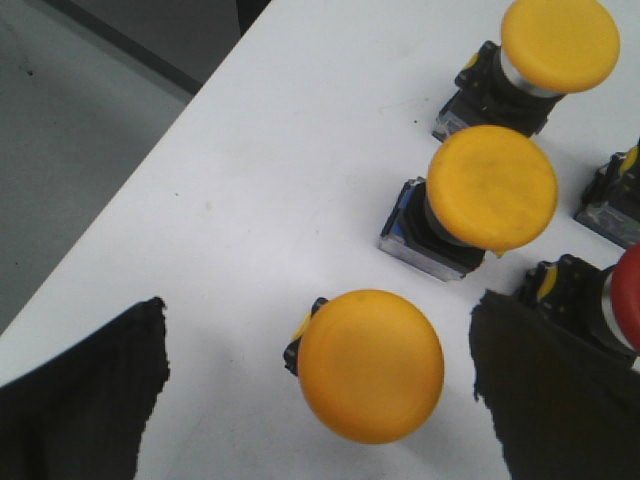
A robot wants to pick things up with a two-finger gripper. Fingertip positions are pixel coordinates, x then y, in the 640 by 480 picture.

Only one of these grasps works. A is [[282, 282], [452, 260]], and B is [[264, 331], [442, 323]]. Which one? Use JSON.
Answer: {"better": "B", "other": "slips"}

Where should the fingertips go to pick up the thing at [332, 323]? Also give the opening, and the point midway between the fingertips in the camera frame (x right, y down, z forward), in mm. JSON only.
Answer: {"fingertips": [[344, 468], [368, 264]], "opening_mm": 62, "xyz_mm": [11, 45, 155]}

